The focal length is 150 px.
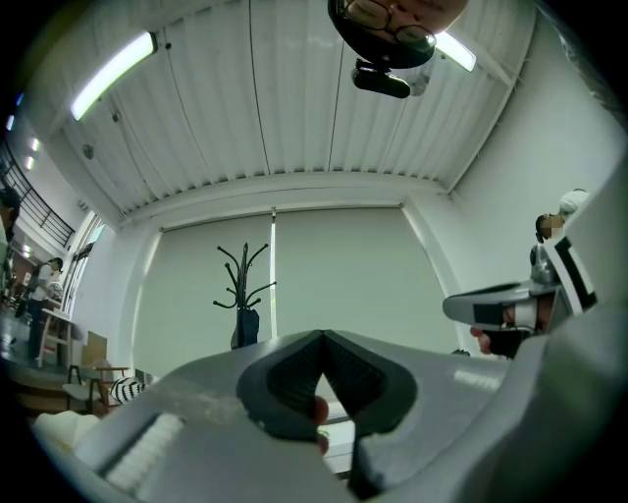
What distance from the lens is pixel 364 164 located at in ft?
5.236

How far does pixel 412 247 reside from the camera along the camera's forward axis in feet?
4.960

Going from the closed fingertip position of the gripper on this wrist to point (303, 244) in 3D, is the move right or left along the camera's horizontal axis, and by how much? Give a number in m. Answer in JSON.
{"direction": "left", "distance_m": 0.141}

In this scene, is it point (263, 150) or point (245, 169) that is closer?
point (263, 150)

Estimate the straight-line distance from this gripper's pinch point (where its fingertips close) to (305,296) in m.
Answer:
1.154

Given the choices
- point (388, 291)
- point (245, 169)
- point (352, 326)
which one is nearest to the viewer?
point (352, 326)

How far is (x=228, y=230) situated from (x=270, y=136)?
1.110m

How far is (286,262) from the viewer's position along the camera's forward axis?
137.1 centimetres

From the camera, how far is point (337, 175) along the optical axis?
1.626m

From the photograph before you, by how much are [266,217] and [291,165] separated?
2.201 feet

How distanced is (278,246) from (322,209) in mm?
697

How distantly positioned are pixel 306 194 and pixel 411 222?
1.360 meters

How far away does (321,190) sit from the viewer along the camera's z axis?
1.618 meters

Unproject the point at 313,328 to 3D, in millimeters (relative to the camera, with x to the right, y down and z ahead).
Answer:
(-27, 579, 1093)

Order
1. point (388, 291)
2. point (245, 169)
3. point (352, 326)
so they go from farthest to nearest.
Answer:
point (245, 169), point (388, 291), point (352, 326)

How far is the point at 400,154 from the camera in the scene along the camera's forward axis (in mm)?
1474

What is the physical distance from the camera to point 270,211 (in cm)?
166.1

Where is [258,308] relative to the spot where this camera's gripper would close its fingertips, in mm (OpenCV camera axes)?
(-495, 399, 1041)

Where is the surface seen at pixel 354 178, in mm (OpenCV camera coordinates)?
(448, -912, 1618)

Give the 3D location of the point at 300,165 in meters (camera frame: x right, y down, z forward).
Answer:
(-0.185, -1.025, 1.541)

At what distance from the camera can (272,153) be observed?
1367 millimetres

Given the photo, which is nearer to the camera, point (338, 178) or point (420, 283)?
point (420, 283)

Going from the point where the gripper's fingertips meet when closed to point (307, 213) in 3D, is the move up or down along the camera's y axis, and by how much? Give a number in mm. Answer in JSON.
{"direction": "up", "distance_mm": 536}

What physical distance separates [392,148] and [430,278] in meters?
1.528

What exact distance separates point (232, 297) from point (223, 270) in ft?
0.987

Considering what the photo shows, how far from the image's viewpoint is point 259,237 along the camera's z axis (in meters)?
1.511

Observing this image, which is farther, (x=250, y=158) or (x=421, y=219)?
(x=421, y=219)
